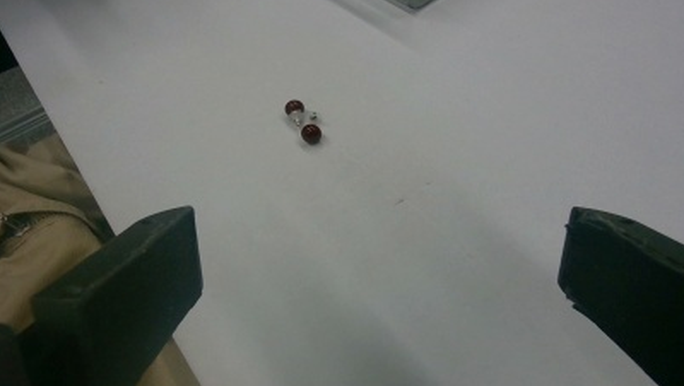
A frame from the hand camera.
[request] Depth to the beads located at x=312, y=135, please. Answer in a sentence.
[reply] From the lens, the beads located at x=312, y=135 are about 0.208 meters away.
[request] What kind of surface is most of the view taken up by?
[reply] It is a plain, pale white or light grey tabletop.
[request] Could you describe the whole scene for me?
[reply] Two dark gripper jaws reach in from the lower left and lower right over a pale, mostly bare table. Near the upper middle sits a little cluster of two round, dark reddish-brown pieces with small shiny silvery bits. Tan fabric shows beyond the table's edge on the left, and part of another object peeks in at the top.
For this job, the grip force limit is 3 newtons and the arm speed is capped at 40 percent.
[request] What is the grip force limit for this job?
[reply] The grip force limit is 3 newtons.
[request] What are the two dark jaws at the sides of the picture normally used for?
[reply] They are normally used for gripping and picking up objects.
